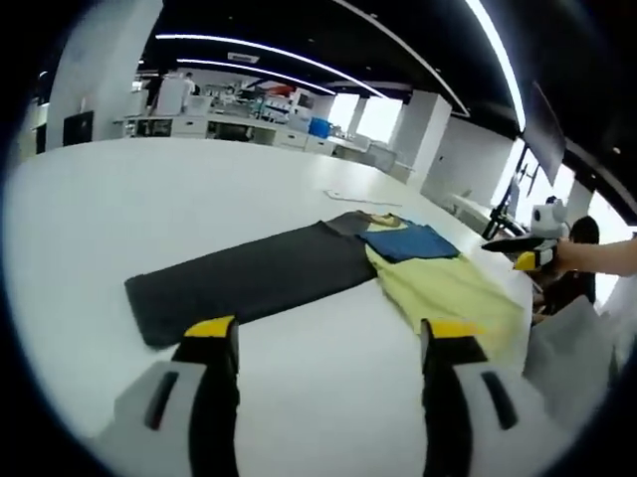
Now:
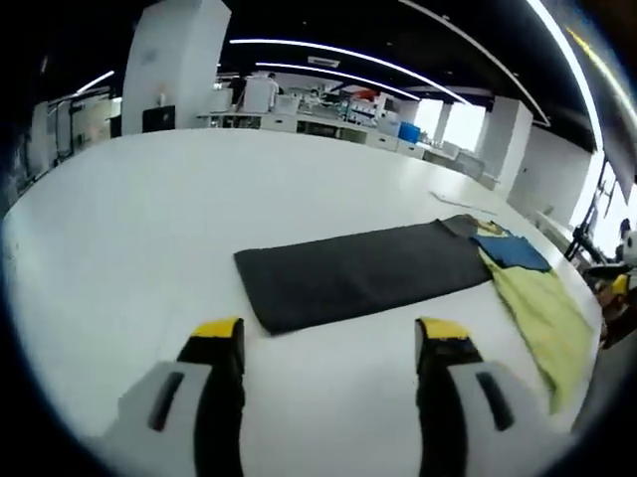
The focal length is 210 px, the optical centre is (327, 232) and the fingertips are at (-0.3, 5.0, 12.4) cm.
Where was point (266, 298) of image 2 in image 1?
[153, 319]
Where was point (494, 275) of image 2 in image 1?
[378, 273]
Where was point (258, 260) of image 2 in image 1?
[144, 286]
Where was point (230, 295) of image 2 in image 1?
[120, 322]
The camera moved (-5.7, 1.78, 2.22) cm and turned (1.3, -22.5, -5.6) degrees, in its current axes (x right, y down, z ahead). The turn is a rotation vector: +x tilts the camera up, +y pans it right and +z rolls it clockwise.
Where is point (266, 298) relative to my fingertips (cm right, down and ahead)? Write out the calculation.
Match in image 1: (153, 319)
Lens distortion: too large to triangulate
Depth by eye ≈ 15.4 cm
Right of the camera ≈ -4.7 cm
Down from the camera ≈ 5.1 cm
Offset = (right, down, depth) - fingertips = (-4.7, 5.1, 15.4) - (-0.3, 5.0, 12.4) = (-4.4, 0.1, 3.0) cm
Is that point where the fingertips would close? no
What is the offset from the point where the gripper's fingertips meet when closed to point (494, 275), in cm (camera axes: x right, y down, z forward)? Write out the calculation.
Match in image 1: (378, 273)
Lens distortion: too large to triangulate
Depth by eye ≈ 22.4 cm
Right of the camera ≈ 23.8 cm
Down from the camera ≈ 6.1 cm
Offset = (right, down, depth) - fingertips = (23.8, 6.1, 22.4) - (-0.3, 5.0, 12.4) = (24.1, 1.1, 10.0) cm
Is that point where the fingertips would close? no
